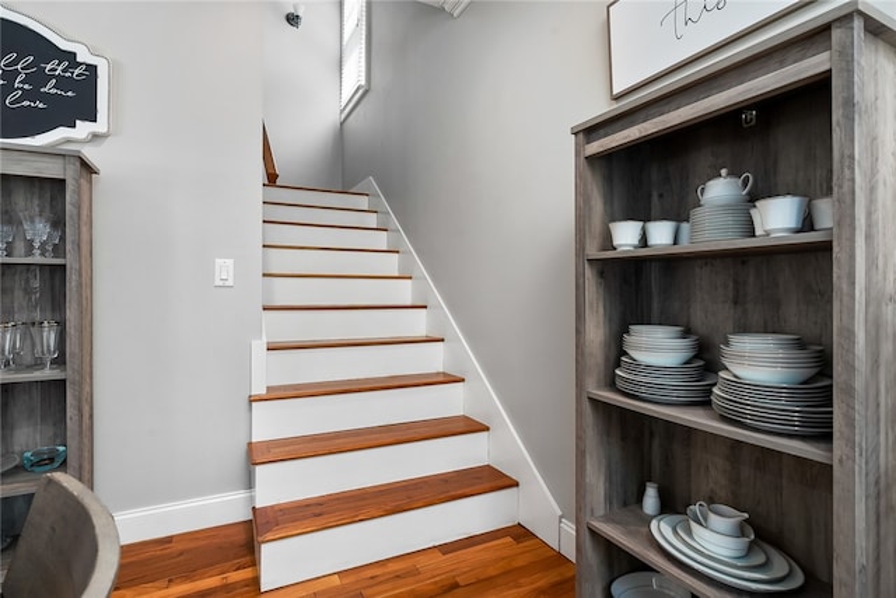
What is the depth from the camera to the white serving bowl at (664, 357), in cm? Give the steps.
Opposite edges: (627, 354), (694, 356)
Real size parallel to the image plane ≈ 16.5 cm
Apparent size = √((694 − 627)² + (356 − 354)²) = 67 px
Focal length ≈ 480 px
Depth = focal length × real size ÷ apparent size = 480 × 16.5 ÷ 67 = 118.2 cm
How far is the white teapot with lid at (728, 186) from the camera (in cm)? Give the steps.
Opposite edges: (697, 188), (753, 184)
Real size parallel to the image plane ≈ 12.6 cm
Apparent size = √((753 − 697)² + (188 − 184)²) = 56 px
Depth = focal length × real size ÷ apparent size = 480 × 12.6 ÷ 56 = 108.0 cm
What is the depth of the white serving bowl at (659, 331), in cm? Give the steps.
Opposite edges: (627, 330), (685, 332)
Real size parallel to the image plane ≈ 14.6 cm
Apparent size = √((685 − 627)² + (332 − 330)²) = 58 px
Depth = focal length × real size ÷ apparent size = 480 × 14.6 ÷ 58 = 120.8 cm
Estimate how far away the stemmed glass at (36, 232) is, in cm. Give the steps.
Opposite edges: (29, 213), (40, 256)
Real size parallel to the image plane ≈ 15.5 cm
Apparent size = √((40 − 29)² + (256 − 213)²) = 44 px
Depth = focal length × real size ÷ apparent size = 480 × 15.5 ÷ 44 = 169.1 cm
